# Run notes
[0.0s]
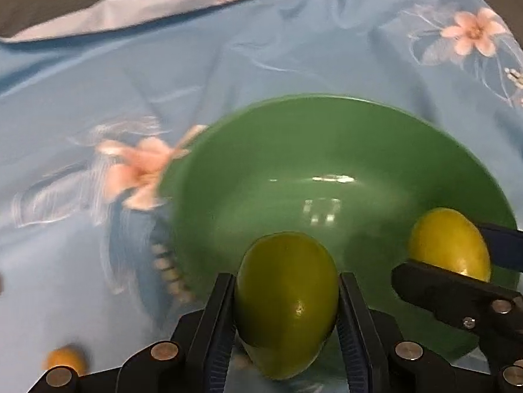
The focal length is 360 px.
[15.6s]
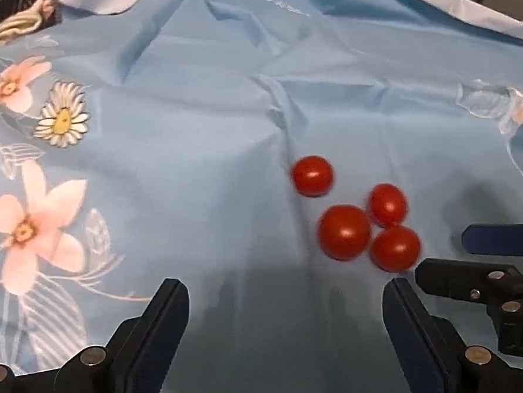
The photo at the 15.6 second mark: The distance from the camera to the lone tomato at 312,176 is 23.2 cm.
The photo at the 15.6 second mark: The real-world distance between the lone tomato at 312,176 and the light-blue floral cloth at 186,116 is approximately 9.8 cm.
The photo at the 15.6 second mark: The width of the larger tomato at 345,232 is 3.1 cm.
